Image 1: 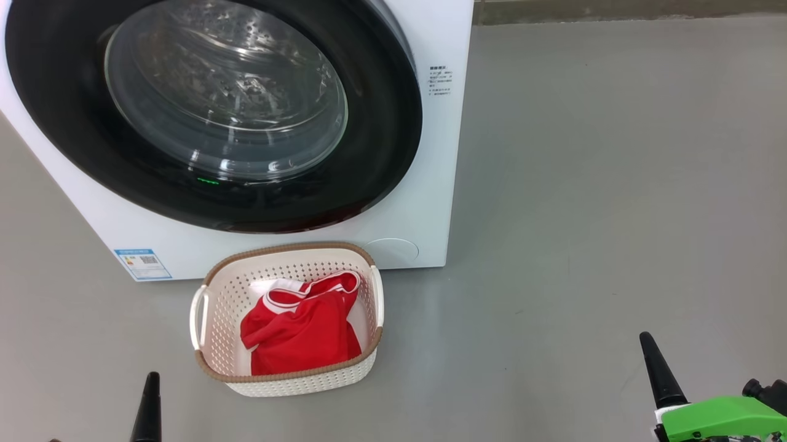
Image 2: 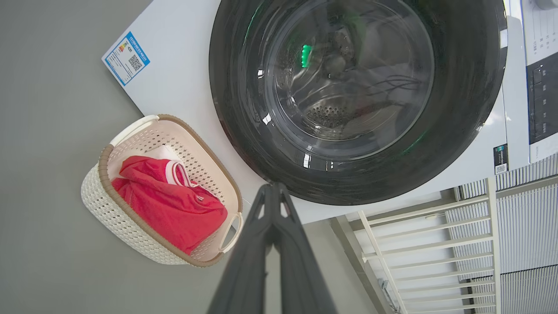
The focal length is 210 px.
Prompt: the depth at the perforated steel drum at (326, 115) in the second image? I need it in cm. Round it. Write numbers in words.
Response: Forty-one centimetres

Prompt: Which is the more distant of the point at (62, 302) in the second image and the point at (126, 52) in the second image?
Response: The point at (126, 52) in the second image

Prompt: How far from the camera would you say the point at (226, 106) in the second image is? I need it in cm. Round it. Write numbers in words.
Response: Forty centimetres

